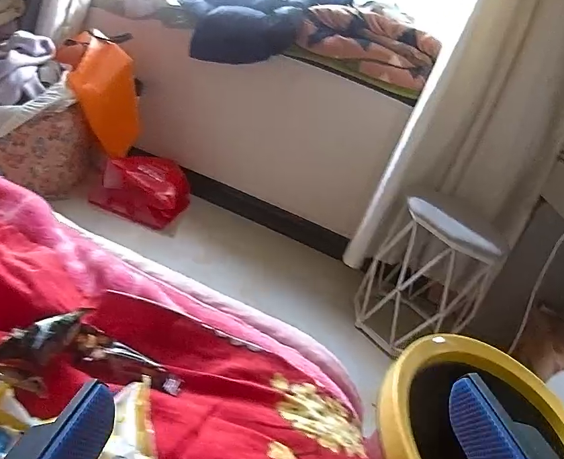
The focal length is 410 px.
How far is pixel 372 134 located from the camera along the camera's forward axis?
137.4 cm

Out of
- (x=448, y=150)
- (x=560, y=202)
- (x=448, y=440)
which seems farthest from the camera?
(x=448, y=150)

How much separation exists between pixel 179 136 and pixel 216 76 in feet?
0.929

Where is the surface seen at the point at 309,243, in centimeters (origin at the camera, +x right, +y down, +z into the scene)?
(10.5, 5.3, 159.4)

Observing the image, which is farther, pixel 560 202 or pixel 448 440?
pixel 560 202

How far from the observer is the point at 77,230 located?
378mm

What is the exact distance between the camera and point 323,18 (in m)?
1.291

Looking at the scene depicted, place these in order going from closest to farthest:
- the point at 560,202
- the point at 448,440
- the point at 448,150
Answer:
the point at 448,440
the point at 560,202
the point at 448,150

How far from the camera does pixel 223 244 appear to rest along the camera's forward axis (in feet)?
4.666

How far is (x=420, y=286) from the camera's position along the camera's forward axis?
4.728 ft

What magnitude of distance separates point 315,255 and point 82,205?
0.872 metres

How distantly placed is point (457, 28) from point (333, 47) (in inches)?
17.32

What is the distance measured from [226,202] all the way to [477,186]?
0.940 m

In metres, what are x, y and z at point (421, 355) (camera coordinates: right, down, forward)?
(0.125, 0.109, 0.341)

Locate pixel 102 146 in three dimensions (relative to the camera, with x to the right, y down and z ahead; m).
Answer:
(-0.642, -0.311, 1.373)

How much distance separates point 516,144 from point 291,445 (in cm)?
125.3

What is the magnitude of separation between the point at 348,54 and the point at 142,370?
1280 millimetres

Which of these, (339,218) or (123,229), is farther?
(339,218)

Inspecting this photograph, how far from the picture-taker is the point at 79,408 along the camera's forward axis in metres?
0.087

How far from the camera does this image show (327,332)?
3.888ft

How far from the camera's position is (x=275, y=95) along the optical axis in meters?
1.418

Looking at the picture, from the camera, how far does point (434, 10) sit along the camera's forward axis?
1.337 metres

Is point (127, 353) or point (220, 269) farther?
point (220, 269)
